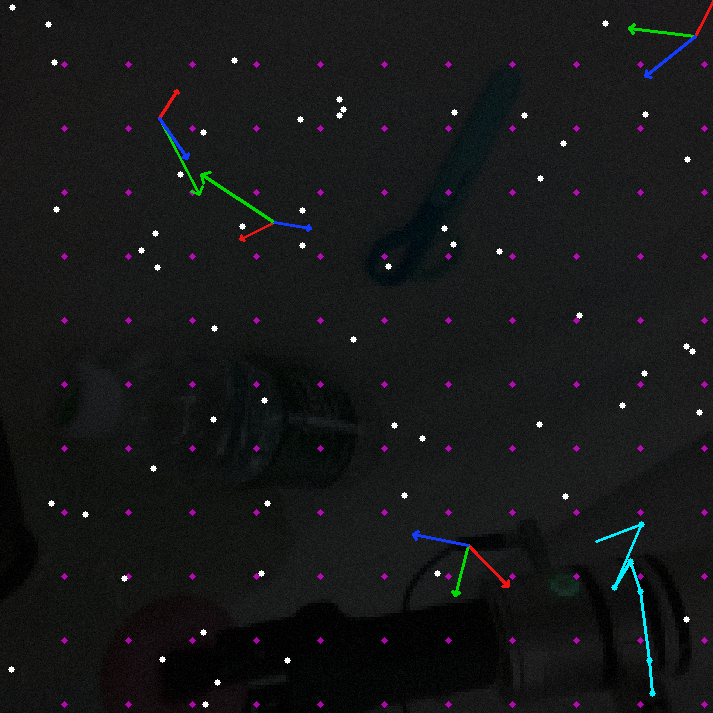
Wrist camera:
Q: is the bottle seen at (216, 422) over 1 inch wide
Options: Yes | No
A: Yes
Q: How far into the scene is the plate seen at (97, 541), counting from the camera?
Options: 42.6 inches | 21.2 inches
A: 21.2 inches
